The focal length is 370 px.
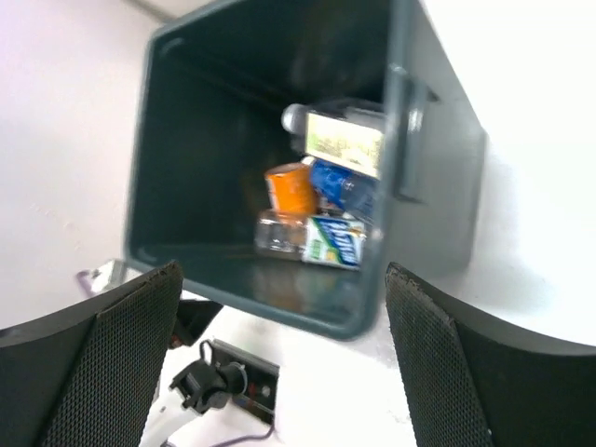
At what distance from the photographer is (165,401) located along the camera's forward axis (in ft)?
2.103

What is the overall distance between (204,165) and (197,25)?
0.531ft

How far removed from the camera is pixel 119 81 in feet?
2.708

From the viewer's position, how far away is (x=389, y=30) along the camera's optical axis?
340 mm

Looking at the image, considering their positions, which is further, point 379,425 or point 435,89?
point 379,425

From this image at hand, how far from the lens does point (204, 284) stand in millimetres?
319

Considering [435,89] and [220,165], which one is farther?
[220,165]

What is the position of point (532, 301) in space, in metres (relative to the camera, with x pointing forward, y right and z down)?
(0.455, 0.295, 0.091)

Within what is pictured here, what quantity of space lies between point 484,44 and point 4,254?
90.2 centimetres

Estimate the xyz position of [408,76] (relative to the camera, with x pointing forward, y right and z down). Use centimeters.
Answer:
(21.9, 6.6, -9.2)

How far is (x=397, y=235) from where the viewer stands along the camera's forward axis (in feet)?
0.769

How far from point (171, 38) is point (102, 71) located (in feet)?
1.676

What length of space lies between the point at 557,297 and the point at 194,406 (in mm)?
578

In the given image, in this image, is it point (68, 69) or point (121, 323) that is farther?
point (68, 69)

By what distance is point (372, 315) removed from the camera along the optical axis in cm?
22.5

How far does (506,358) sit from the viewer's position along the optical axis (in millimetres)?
63

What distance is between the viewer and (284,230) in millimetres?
482

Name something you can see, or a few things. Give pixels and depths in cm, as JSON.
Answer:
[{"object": "bin", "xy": [446, 177], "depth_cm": 31.9}]
